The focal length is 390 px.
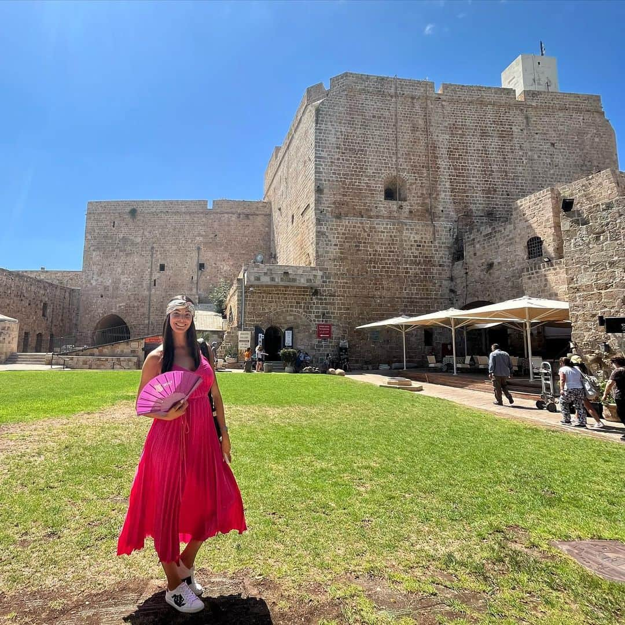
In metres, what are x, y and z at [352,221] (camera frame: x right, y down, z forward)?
(1.82, -4.19, 17.69)

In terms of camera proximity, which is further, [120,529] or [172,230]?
[172,230]

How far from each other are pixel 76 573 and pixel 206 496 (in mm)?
950

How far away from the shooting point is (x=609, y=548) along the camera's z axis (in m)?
2.50

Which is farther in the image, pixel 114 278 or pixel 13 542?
pixel 114 278

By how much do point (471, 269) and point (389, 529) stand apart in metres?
16.3

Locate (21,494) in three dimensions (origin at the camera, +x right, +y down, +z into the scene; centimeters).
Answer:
(-238, 149, 315)

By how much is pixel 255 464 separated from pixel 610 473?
143 inches

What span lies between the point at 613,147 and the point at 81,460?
26.0 metres

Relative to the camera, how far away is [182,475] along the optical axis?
1.98 metres

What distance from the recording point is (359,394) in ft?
29.8

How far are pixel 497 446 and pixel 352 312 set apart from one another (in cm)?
1259

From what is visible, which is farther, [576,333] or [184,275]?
[184,275]

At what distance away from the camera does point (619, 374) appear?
18.9 feet

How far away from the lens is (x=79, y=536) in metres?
2.55

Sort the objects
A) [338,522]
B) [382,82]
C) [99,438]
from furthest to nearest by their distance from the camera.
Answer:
[382,82]
[99,438]
[338,522]

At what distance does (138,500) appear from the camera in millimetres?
2004

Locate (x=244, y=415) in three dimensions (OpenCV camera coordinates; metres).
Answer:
(-1.13, 1.70, 6.38)

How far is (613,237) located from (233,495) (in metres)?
8.20

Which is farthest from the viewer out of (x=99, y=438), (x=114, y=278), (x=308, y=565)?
(x=114, y=278)

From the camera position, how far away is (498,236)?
15969 mm

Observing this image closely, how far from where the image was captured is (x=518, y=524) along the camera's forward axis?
2.80m

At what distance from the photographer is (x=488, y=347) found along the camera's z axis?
59.2ft
